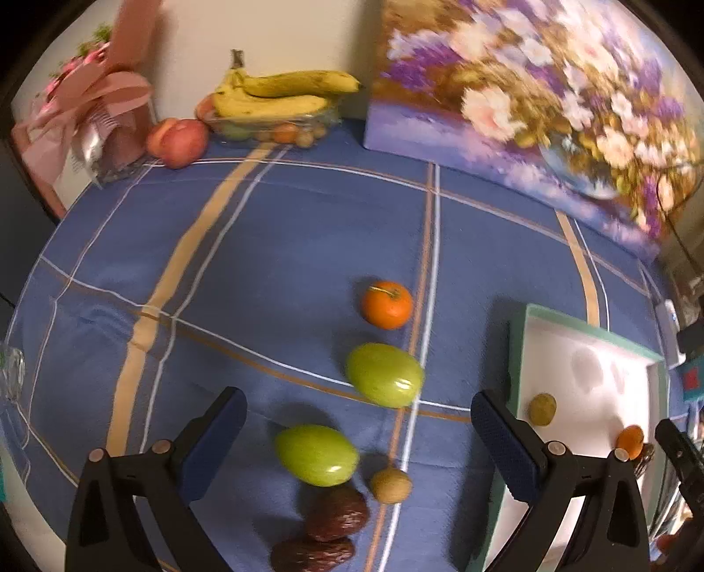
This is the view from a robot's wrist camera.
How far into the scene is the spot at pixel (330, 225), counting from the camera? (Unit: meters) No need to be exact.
Relative to the camera, the spot at pixel (330, 225) sits at a depth of 0.25 meters.

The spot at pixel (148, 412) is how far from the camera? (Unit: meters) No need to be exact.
Relative to the camera, the spot at pixel (148, 412) sits at a depth of 0.16 meters.

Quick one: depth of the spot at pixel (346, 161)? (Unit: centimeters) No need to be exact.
In this image, the depth of the spot at pixel (346, 161) is roughly 30 centimeters.

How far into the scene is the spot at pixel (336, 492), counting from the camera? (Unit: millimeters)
The range from the camera to the spot at pixel (336, 492) is 136 millimeters.

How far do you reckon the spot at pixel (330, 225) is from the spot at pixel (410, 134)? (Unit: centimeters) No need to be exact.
The straight-line distance between the spot at pixel (330, 225) and the spot at pixel (410, 134) is 18 centimeters.

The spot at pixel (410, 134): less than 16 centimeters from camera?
Nope

